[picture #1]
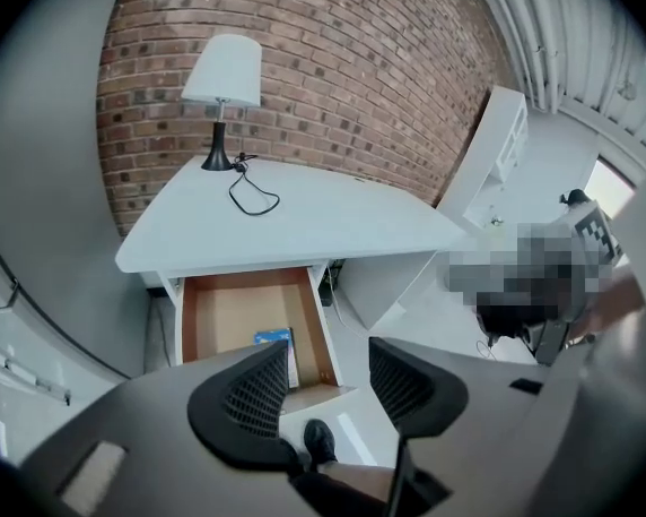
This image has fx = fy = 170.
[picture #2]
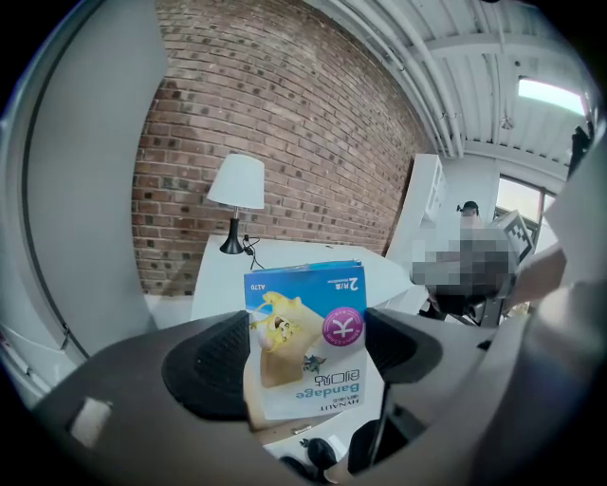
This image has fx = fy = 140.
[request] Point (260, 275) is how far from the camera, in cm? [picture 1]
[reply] 41.2 cm
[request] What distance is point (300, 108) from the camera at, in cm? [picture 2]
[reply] 64.3 cm
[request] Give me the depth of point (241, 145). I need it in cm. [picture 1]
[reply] 57.0 cm
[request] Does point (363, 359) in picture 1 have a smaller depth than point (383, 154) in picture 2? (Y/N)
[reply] Y
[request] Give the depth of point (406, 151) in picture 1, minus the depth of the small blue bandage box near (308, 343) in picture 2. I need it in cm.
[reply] 82.7 cm
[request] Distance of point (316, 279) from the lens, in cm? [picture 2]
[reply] 8.6 cm
